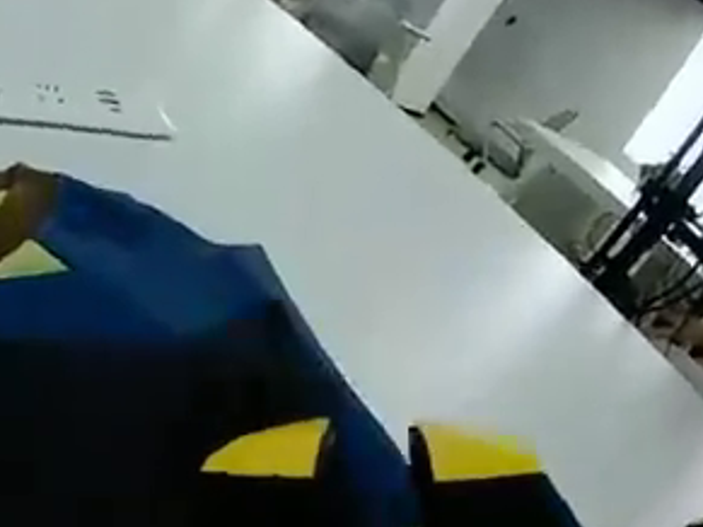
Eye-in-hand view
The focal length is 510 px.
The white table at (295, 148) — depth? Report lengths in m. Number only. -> 0.39
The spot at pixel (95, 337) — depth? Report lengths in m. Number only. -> 0.16
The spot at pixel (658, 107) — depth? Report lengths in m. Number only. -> 3.85
